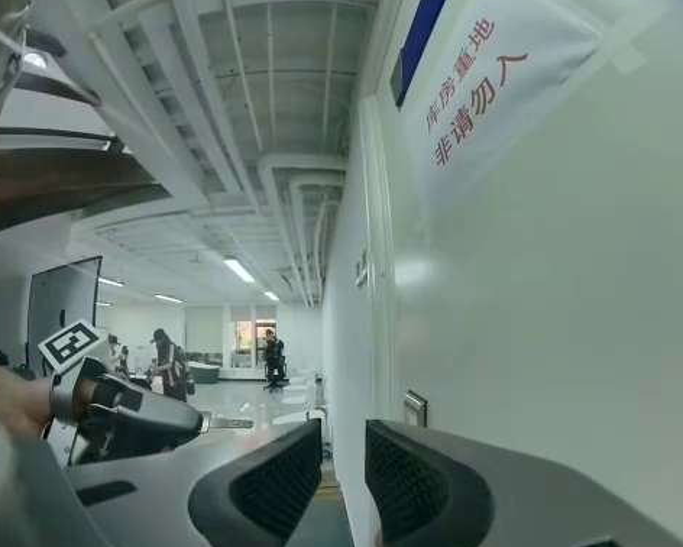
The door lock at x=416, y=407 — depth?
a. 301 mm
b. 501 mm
a
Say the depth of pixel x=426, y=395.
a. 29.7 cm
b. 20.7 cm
a
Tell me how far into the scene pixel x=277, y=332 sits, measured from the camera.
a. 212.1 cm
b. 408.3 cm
b
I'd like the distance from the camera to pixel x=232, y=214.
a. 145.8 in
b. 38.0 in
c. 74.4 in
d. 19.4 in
c
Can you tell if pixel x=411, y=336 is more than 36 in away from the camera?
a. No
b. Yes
a
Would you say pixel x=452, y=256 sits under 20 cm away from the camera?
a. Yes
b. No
b
